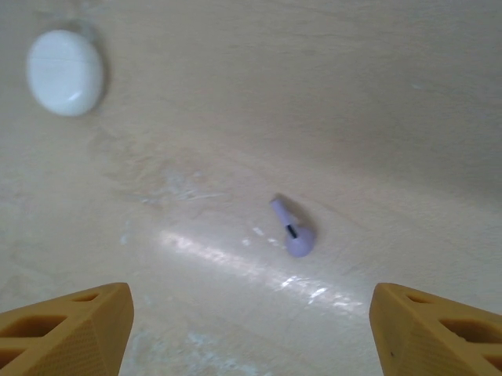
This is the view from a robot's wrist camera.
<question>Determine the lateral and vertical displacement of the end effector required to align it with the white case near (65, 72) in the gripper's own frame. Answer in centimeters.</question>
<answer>About 10.9 cm to the left and 5.1 cm up.</answer>
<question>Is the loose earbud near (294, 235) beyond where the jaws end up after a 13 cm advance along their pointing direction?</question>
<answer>no</answer>
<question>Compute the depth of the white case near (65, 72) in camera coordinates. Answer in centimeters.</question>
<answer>That's 17.9 cm.</answer>
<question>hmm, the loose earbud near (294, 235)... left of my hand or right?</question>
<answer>Going by the photo, right.</answer>
